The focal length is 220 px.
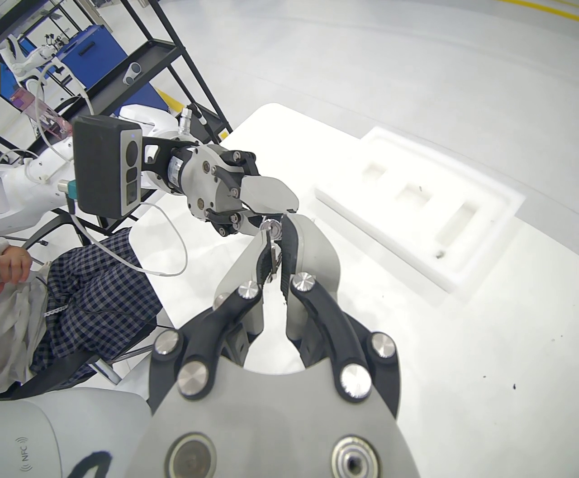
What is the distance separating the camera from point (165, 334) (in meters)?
0.07

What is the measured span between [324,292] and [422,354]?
1.150 ft

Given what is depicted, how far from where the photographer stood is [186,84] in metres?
2.24

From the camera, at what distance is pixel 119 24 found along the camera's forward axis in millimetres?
3744

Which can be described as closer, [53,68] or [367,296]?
[367,296]

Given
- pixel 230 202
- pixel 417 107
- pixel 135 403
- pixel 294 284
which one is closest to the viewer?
pixel 294 284

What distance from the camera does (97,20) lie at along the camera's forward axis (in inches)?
131.72

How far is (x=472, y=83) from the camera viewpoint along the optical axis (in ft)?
3.93

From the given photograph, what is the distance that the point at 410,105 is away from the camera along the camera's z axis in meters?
1.28

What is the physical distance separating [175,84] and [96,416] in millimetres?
3060

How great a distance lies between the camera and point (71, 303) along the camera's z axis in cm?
59.3

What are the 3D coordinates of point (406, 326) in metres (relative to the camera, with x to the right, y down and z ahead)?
(0.206, 0.155, 0.336)

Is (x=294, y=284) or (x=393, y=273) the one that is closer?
(x=294, y=284)

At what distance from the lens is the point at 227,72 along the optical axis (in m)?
2.17

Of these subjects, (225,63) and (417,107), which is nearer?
(417,107)

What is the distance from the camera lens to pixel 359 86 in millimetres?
1485

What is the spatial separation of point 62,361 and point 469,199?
0.96 meters

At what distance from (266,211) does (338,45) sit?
233.5cm

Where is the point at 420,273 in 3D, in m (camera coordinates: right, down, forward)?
(0.244, 0.074, 0.361)

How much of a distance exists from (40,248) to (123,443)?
8.821ft

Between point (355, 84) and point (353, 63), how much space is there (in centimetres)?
28.2

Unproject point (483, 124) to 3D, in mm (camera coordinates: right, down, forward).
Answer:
(1116, -577, 1066)

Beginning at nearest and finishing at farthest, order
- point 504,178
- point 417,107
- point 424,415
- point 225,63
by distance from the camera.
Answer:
point 424,415, point 504,178, point 417,107, point 225,63
